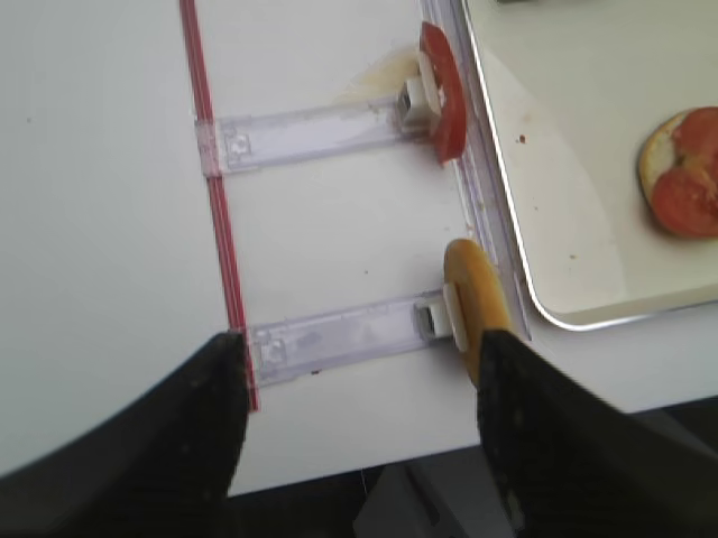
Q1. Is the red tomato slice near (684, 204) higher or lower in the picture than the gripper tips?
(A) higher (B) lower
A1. A

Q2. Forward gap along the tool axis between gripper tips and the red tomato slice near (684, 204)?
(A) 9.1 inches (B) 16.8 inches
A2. A

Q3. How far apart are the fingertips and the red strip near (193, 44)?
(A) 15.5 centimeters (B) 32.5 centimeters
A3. B

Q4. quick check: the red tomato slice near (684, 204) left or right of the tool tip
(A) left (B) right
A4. B

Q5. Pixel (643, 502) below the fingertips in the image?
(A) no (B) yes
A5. B

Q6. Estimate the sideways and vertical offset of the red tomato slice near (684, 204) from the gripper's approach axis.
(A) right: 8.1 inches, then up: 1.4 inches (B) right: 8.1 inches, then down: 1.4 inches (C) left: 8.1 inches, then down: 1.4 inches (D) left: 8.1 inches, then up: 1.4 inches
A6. B

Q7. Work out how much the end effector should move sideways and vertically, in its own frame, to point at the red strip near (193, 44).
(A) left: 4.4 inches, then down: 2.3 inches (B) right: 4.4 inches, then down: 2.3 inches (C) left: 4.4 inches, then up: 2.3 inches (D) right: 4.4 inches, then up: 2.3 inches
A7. C

